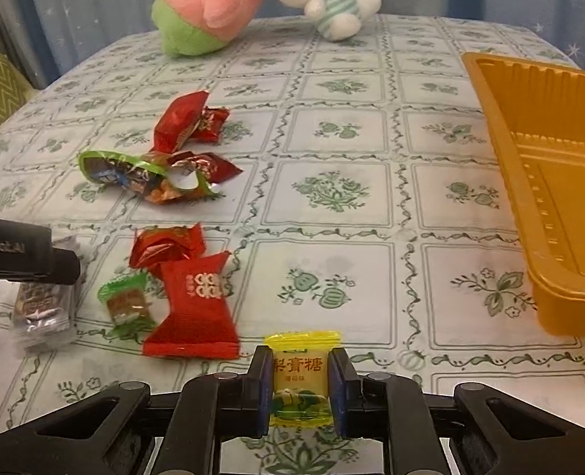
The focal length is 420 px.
[INFO] range delta the spot at (327, 280) minus the spot at (156, 405): 14.8cm
[INFO] range delta the spot at (561, 327) minus the spot at (97, 442): 11.4cm
[INFO] the spot at (408, 352) → the spot at (561, 327) length: 8.0cm
[INFO] the spot at (207, 279) z distance from camera: 21.0cm
[INFO] depth reading for the spot at (408, 352): 19.2cm
[INFO] the spot at (507, 337) distance from lens: 19.0cm
[INFO] Distance (the spot at (207, 279), the spot at (97, 442)): 14.8cm
